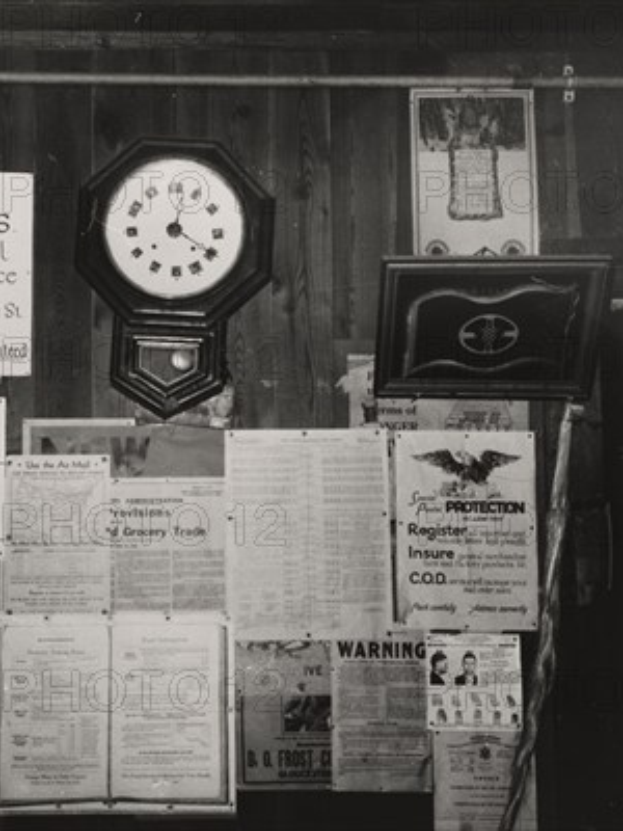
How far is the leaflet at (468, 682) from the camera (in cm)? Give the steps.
Opposite edges: (426, 682), (523, 682)
Real size ~ 29.2 cm
Size in pixels = 523 - 426 = 97 px
Focal length ~ 1080 px
Depth = focal length * real size / size in pixels = 1080 * 29.2 / 97 = 325.1 cm
